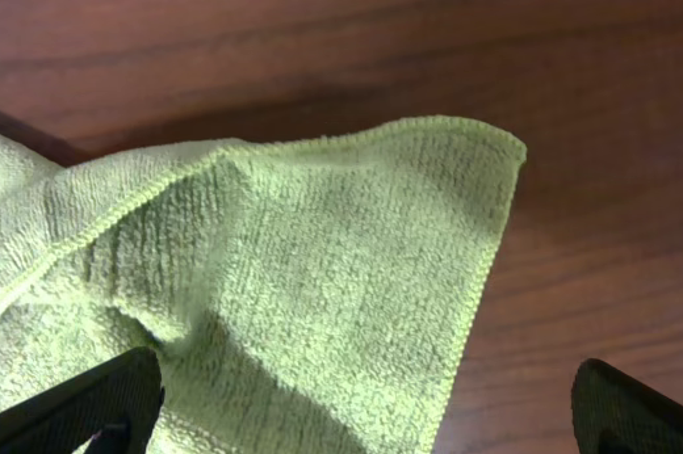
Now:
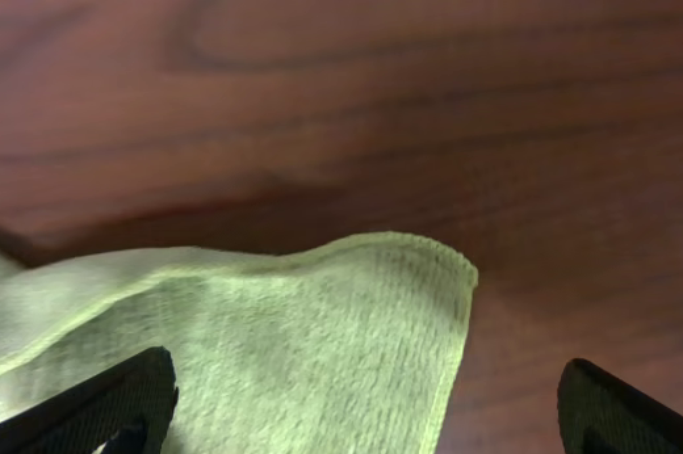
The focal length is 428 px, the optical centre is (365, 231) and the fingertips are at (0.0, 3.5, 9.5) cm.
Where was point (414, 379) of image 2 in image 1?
[451, 269]
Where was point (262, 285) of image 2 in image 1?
[305, 180]
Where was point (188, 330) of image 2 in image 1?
[233, 225]
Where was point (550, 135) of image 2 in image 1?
[591, 33]
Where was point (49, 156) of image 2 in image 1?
[84, 59]
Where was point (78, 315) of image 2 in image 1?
[130, 201]
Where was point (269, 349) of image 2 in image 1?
[311, 243]
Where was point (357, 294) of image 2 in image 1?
[400, 186]
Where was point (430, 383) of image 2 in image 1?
[466, 273]
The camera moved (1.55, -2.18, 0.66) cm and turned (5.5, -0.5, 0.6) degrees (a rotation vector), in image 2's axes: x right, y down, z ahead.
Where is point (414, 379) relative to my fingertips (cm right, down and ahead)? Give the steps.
In image 1: (451, 269)
Lens distortion: small
Corrected for the turn = (451, 269) rotated by (-5.5, 0.5, -0.6) degrees = (457, 310)
Shift in y = 310 - 379 = -69 px
Pixels from centre = 310 - 231 = 79 px
Depth = (focal length · move down - pixels from centre · move ahead) / shift = (428 · (-2.18) - 79 · 0.66) / (-69) = (-933.04 - 52.14) / (-69) = -985.18 / (-69) = 14.3 cm
Right of the camera = (x - centre x) · depth / focal length = (414 - 365) · 14.3 / 428 = 1.6 cm
Down from the camera = (y - centre y) · depth / focal length = (379 - 231) · 14.3 / 428 = 4.9 cm
From the fingertips = (right, down, depth) - fingertips = (1.6, 4.9, 14.3) - (0.0, 3.5, 9.5) = (1.6, 1.4, 4.8) cm
Between the fingers? no
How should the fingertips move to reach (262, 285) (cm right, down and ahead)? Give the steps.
In image 1: (305, 180)
Lens distortion: small
Corrected for the turn = (305, 180) rotated by (-5.5, 0.5, -0.6) degrees = (309, 222)
Shift in y = 222 - 285 = -63 px
Pixels from centre = 222 - 231 = -9 px
Depth = (focal length · move down - pixels from centre · move ahead) / shift = (428 · (-2.18) - (-9) · 0.66) / (-63) = (-933.04 - (-5.94)) / (-63) = -927.1 / (-63) = 14.7 cm
Right of the camera = (x - centre x) · depth / focal length = (262 - 365) · 14.7 / 428 = -3.5 cm
Down from the camera = (y - centre y) · depth / focal length = (285 - 231) · 14.7 / 428 = 1.9 cm
From the fingertips = (right, down, depth) - fingertips = (-3.5, 1.9, 14.7) - (0.0, 3.5, 9.5) = (-3.5, -1.6, 5.2) cm
Between the fingers? no
